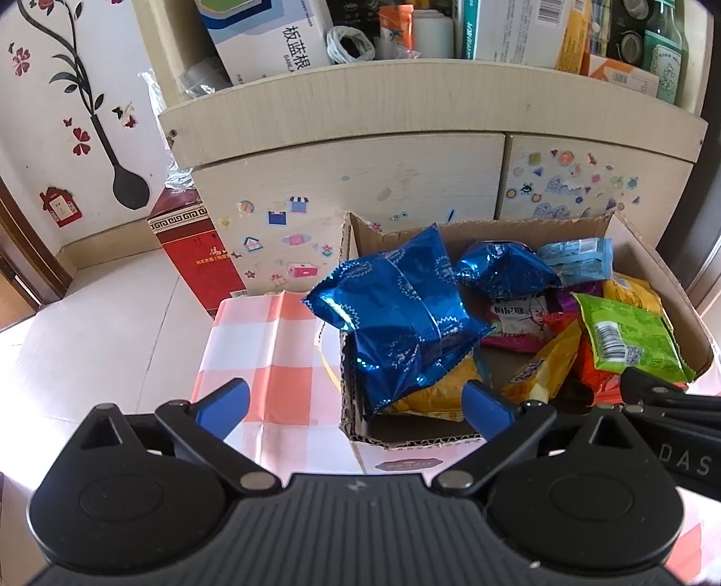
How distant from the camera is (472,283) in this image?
0.798 feet

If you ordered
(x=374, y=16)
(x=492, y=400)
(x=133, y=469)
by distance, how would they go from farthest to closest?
(x=374, y=16), (x=492, y=400), (x=133, y=469)

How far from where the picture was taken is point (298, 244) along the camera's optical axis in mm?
315

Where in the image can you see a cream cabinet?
[360, 153]

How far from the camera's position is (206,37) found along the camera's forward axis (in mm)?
201

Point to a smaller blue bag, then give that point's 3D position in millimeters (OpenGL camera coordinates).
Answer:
[504,270], at (114, 25, -240)

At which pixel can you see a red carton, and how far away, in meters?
(194, 243), 0.524 meters

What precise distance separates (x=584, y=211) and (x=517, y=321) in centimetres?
15.2

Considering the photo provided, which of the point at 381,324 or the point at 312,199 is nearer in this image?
the point at 381,324

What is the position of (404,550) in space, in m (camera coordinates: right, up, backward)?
(0.008, -0.039, -0.042)

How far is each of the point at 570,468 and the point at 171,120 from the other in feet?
0.993

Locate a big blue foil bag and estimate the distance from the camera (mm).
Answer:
[400, 315], 158 mm

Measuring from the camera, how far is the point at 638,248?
23.4 centimetres

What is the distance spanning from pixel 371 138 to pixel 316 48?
0.084m

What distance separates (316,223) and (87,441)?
259mm

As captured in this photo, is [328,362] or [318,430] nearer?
[318,430]

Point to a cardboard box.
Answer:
(347,252)

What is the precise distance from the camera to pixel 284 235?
0.305 metres

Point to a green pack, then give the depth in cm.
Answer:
(631, 333), 15.2 cm

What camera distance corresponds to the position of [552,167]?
242 millimetres

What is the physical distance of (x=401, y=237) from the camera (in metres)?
0.302

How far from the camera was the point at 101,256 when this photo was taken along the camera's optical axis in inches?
35.66

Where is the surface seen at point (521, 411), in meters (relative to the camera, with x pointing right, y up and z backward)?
(0.053, -0.035, -0.094)
